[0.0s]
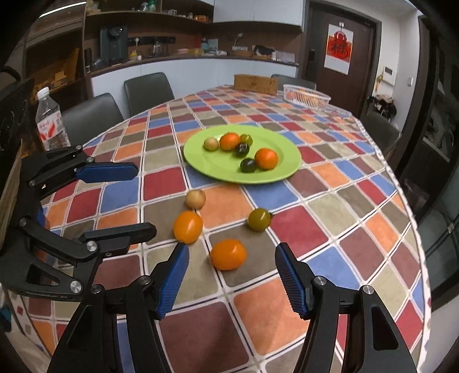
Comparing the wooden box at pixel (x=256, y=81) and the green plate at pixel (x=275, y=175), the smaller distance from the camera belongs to the green plate.
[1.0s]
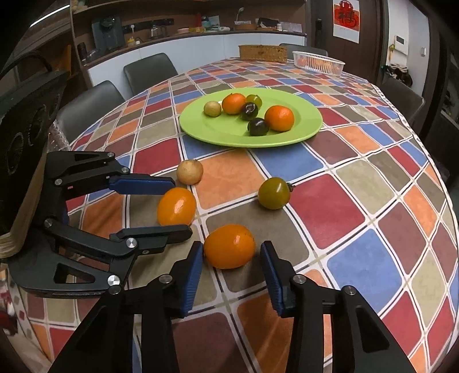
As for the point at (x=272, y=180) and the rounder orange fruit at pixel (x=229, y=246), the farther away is the point at (x=272, y=180).
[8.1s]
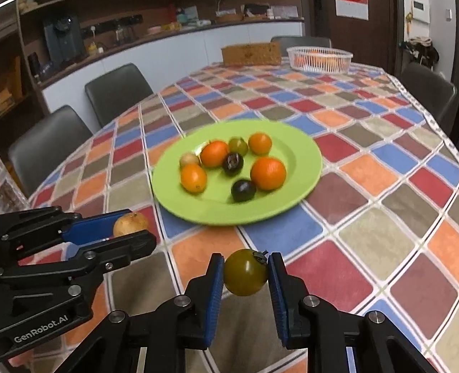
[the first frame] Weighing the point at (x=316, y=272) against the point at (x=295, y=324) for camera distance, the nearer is the point at (x=295, y=324).
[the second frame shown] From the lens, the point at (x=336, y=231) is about 0.133 m away.
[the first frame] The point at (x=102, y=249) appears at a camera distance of 0.085 m.
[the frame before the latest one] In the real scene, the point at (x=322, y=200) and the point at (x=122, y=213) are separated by 0.204 m, point to point.
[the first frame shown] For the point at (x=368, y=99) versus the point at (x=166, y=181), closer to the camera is the point at (x=166, y=181).
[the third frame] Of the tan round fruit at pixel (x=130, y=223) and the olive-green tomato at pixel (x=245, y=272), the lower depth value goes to the olive-green tomato.
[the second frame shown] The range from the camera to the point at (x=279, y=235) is 0.137 m.
